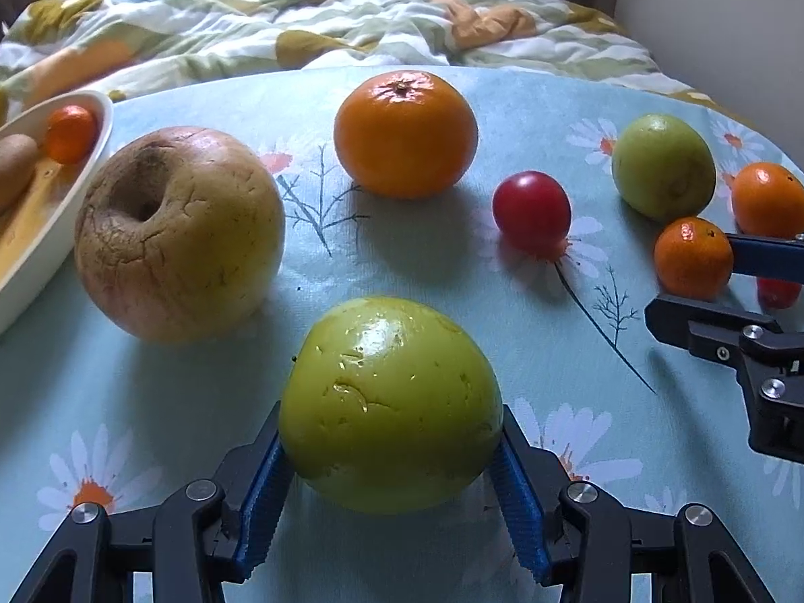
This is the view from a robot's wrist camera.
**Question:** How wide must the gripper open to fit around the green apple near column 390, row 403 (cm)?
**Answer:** 4.9 centimeters

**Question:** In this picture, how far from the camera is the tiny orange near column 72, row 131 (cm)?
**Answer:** 16.7 centimeters

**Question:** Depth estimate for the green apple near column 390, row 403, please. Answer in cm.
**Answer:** 7.7 centimeters

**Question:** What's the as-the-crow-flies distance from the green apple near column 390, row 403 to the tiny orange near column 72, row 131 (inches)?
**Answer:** 9.2 inches

